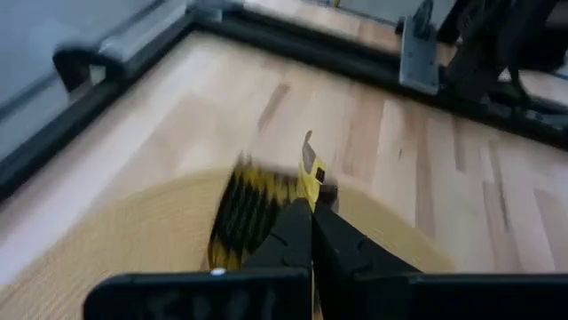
### How long would a straight line from the spot at pixel (x=119, y=143) to the spot at pixel (x=240, y=105) be? [m] Digits only.
0.127

### Which is farther from the spot the photo was taken from, the spot at pixel (x=285, y=231) or the spot at pixel (x=137, y=242)?
spot at pixel (x=137, y=242)

### the spot at pixel (x=240, y=105) further than 0.2 meters from cam
(yes/no)
Yes

